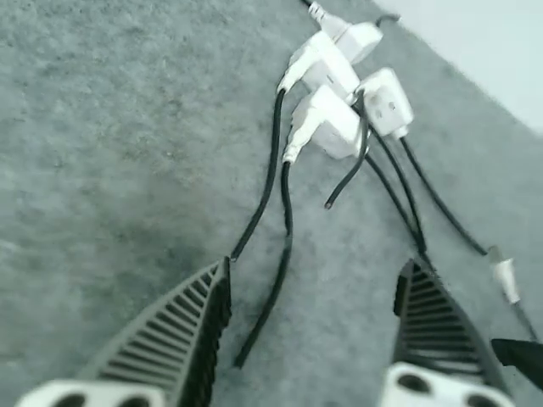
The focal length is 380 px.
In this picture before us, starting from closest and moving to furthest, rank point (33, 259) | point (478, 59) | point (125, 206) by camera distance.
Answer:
point (33, 259), point (125, 206), point (478, 59)

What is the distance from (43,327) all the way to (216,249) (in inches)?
3.22

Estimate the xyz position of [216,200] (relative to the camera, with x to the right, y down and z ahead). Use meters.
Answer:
(-0.029, -0.002, 0.208)

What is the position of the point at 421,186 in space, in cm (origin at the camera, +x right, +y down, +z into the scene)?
(13.5, -1.6, 34.1)

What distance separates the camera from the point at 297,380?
19.7cm

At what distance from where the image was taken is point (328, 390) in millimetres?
206

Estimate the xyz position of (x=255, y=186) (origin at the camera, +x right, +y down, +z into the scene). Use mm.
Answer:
(-8, -11, 228)

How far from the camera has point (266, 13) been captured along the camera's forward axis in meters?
0.30

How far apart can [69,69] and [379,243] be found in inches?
8.60

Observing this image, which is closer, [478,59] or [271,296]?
[271,296]

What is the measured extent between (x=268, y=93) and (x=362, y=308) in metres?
0.16

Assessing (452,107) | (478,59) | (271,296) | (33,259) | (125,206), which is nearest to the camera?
(33,259)

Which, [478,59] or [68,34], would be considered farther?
[478,59]

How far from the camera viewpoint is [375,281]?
258 mm

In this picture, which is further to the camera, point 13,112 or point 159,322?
point 13,112

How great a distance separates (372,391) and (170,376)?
0.18 m

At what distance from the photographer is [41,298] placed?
145 millimetres

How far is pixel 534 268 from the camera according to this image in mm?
417

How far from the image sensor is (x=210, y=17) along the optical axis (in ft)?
0.85

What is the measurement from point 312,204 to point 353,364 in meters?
0.10

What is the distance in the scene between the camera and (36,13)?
18.5cm

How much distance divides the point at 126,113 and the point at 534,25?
1.632 feet

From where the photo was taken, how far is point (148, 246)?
176 mm
